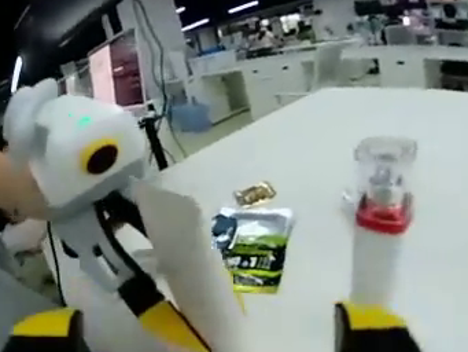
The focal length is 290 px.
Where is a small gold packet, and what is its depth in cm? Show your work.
Pixel: (258, 193)
Edge pixels: (236, 201), (272, 188)
Apparent span = √((272 - 236)² + (201 - 188)²) = 38 px
Physical span ≈ 6.6 cm
Distance from the camera = focal length · physical span / apparent span = 290 · 6.6 / 38 = 50.4 cm
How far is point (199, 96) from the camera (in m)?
3.74
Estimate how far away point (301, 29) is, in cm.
459.0
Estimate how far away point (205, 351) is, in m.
0.16
